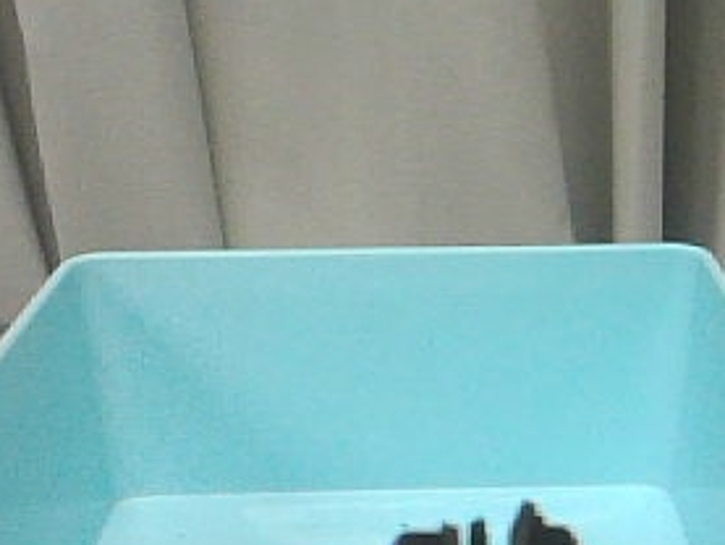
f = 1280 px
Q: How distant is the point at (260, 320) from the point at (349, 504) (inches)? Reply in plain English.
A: Measured point to point, the point at (349, 504) and the point at (260, 320) are 3.2 inches apart.
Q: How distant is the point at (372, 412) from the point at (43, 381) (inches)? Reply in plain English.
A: Measured point to point, the point at (43, 381) and the point at (372, 412) are 5.1 inches apart.
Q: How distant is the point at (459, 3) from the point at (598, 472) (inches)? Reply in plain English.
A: Measured point to point, the point at (598, 472) and the point at (459, 3) are 10.1 inches apart.
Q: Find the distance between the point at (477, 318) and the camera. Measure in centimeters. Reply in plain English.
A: From the lens, the point at (477, 318) is about 48.9 centimeters away.
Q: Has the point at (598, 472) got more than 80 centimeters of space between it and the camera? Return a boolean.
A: False
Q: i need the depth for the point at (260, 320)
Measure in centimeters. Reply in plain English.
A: From the viewpoint of this photo, the point at (260, 320) is 49.3 centimeters away.
